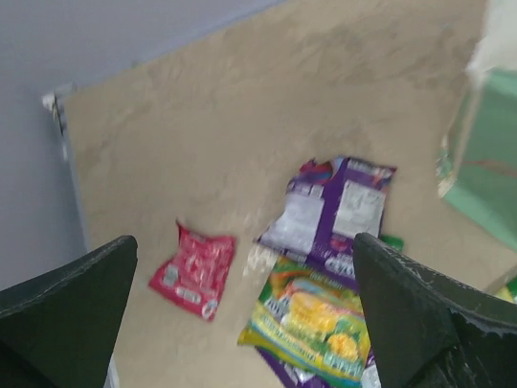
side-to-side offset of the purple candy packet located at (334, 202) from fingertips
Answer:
Right by 3 inches
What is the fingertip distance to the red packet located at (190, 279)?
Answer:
Roughly 13 inches
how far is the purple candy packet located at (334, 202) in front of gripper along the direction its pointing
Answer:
Roughly 7 inches
